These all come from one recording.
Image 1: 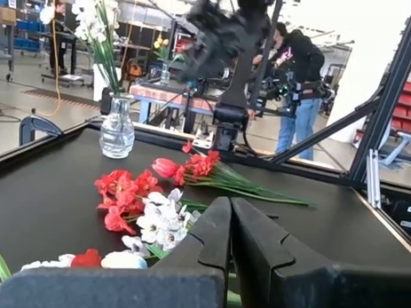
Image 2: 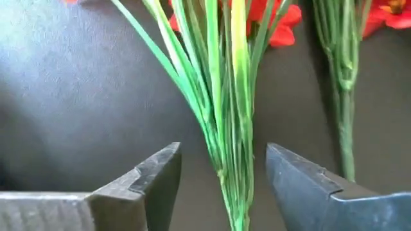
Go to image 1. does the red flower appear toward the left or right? left
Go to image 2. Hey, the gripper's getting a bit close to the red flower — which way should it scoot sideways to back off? left
